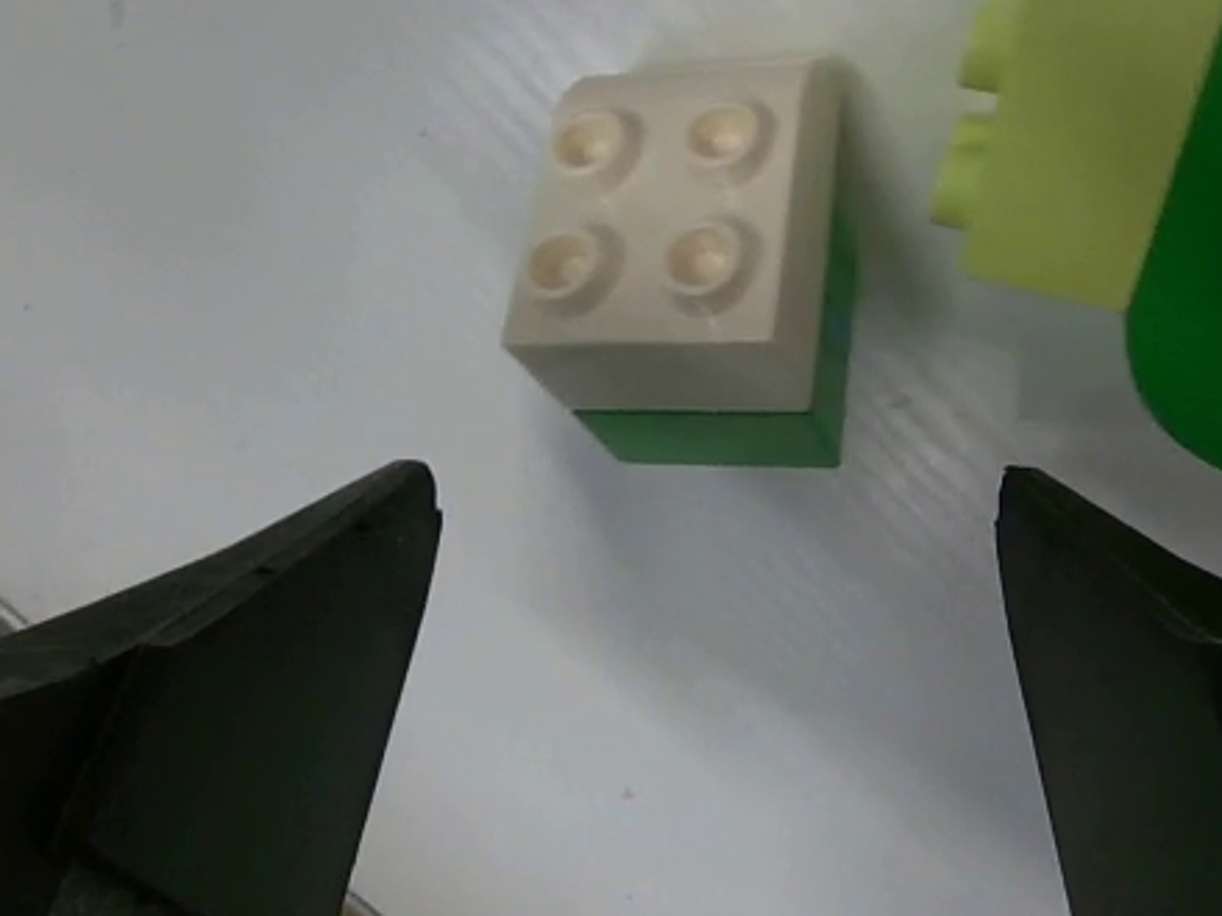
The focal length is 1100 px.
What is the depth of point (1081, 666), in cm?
11.0
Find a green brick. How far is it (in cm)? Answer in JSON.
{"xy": [716, 430], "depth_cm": 12.9}
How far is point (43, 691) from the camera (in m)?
0.072
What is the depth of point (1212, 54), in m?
0.106
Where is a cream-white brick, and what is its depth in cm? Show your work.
Pixel: (688, 221)
Opposite edges: (534, 216), (827, 246)
Size in pixels = sqrt((827 - 534)^2 + (246 - 216)^2) = 295 px
Real size: about 3.4 cm
Distance = focal length * real size / size in pixels = 1100 * 3.4 / 295 = 12.7 cm
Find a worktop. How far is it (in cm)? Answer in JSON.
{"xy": [201, 57], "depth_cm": 17.1}
